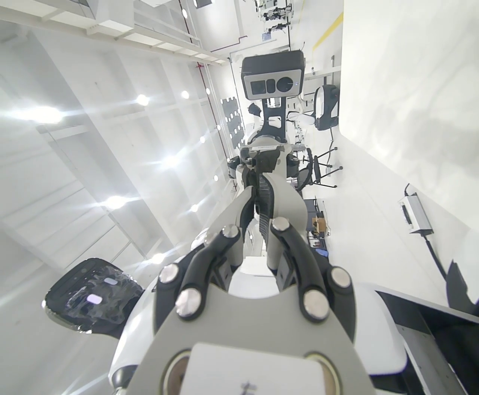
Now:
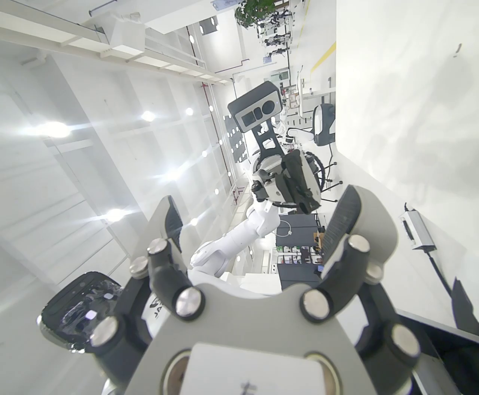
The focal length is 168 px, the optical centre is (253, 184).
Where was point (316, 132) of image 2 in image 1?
[317, 116]
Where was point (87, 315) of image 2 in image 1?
[89, 299]
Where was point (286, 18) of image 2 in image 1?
out of view
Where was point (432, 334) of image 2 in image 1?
[424, 313]
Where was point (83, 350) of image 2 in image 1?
[90, 331]
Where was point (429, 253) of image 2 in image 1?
[426, 236]
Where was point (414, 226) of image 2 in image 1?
[412, 211]
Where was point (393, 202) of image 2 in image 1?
[395, 187]
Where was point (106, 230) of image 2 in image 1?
[108, 217]
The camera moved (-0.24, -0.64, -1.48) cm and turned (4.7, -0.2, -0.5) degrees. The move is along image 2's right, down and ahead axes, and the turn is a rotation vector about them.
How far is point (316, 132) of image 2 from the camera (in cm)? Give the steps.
Match in image 1: (317, 116)
Lens distortion: small
Without the rotation = (317, 116) rotated by (-4.7, 0.2, 0.5) degrees = (316, 132)
Disparity in x = 316 − 316 = 0 px, too small to triangulate
Depth ≈ 282.8 cm
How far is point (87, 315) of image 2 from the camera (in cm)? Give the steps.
Match in image 1: (89, 299)
Lens distortion: small
Without the rotation = (89, 299) rotated by (-4.7, 0.2, 0.5) degrees = (79, 318)
Disparity in x = 79 − 87 = -8 px, too small to triangulate
Depth ≈ 44.6 cm
